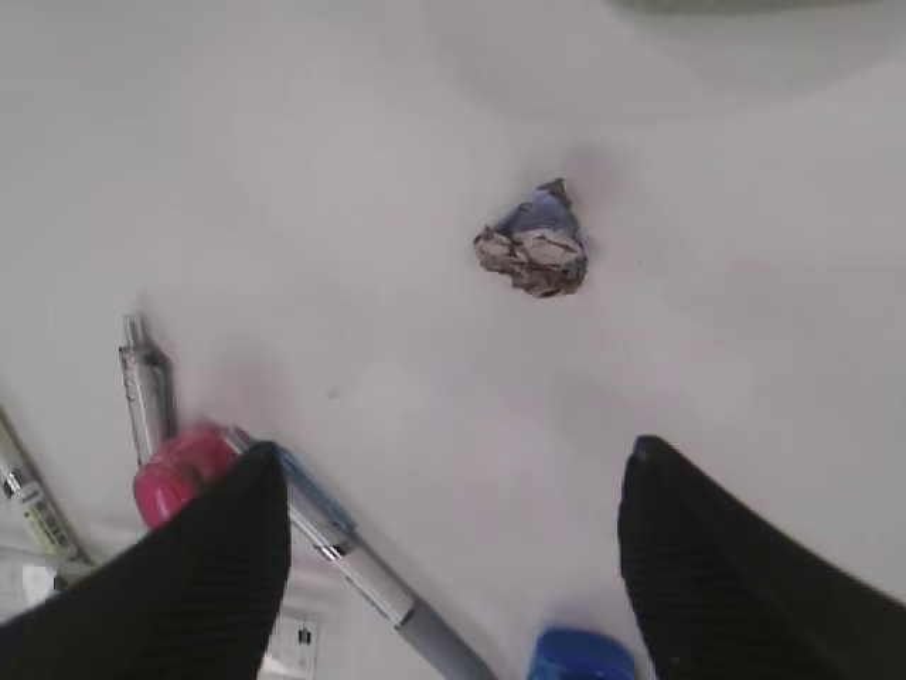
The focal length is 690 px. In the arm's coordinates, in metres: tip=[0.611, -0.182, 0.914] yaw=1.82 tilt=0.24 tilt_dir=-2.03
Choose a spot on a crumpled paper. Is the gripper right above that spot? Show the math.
Crumpled paper: at (534, 245)
Going straight down, the gripper lands at: (509, 293)
Gap right in the image ≈ 0.008 m
Gap up in the image ≈ 0.020 m
Image right, in the arm's axes = (cos(yaw), sin(yaw)) = (cos(1.82), sin(1.82)) = (-0.247, 0.969)
Image up, in the arm's axes = (-sin(yaw), cos(yaw)) = (-0.969, -0.247)
Move = gap right * image right + gap up * image up = 0.008 * (-0.247, 0.969) + 0.020 * (-0.969, -0.247) = (-0.021, 0.003) m
Target = tip + move = (0.611, -0.182) + (-0.021, 0.003) = (0.590, -0.179) m
Distance to move = sqrt((-0.021)^2 + 0.003^2) = 0.021 m
Lined up (within 0.02 m)? 0.021 >= 0.02, so no
